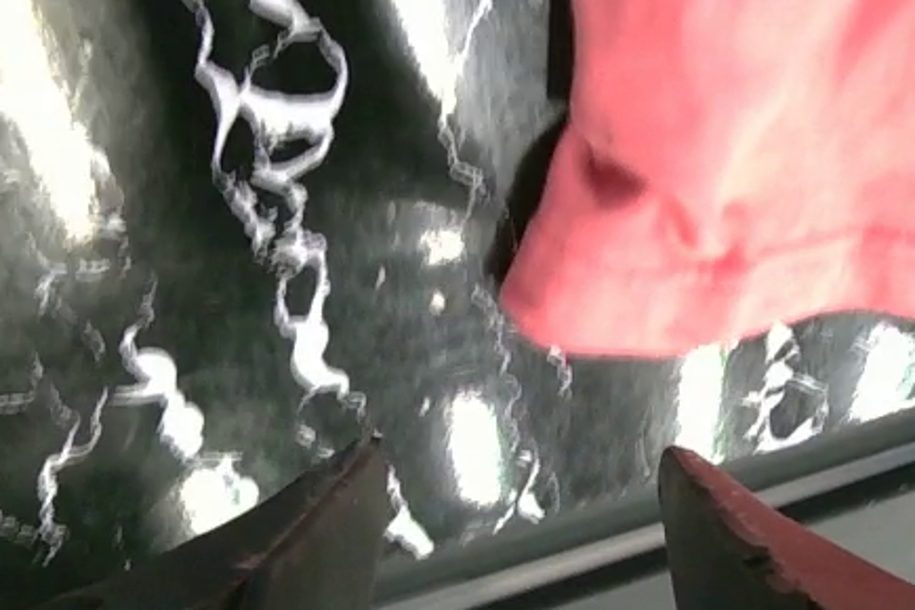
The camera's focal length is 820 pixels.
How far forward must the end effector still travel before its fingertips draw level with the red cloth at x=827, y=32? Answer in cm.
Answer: 8.2 centimeters.
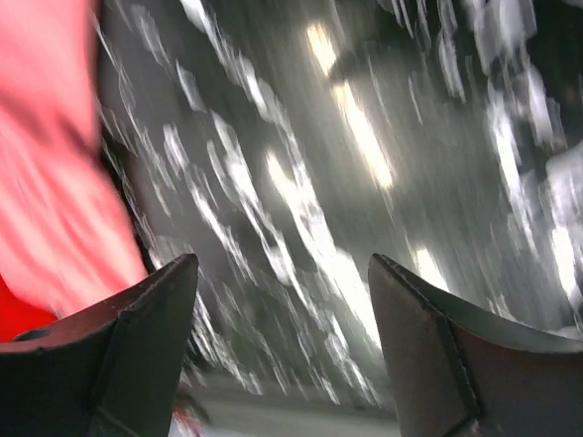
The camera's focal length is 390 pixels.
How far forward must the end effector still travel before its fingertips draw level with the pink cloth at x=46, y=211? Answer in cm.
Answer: 14.2 centimeters.
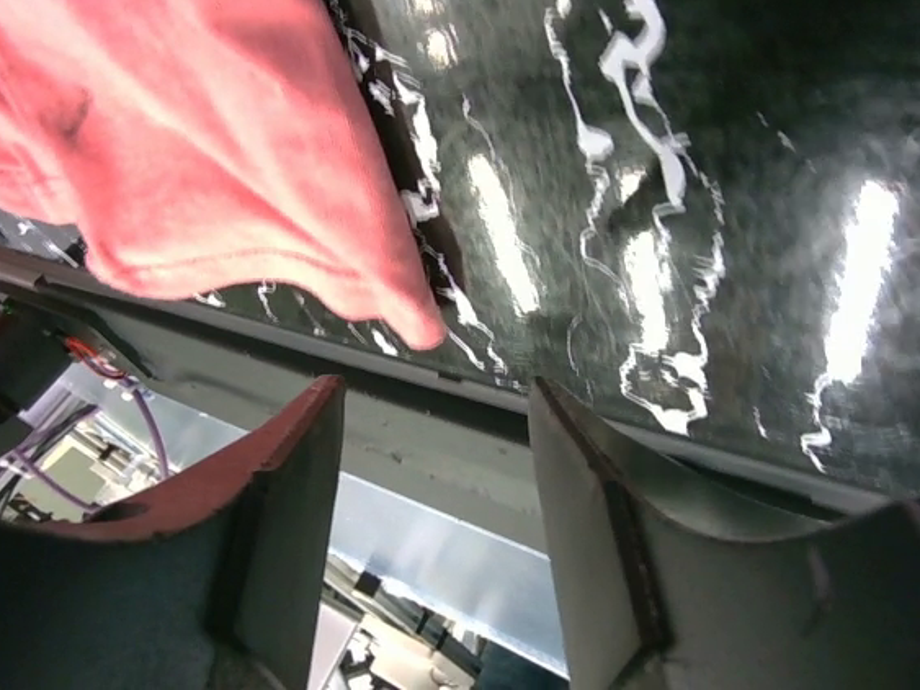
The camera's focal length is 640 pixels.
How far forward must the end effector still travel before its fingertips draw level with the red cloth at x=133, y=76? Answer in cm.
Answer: 5.5 centimeters.
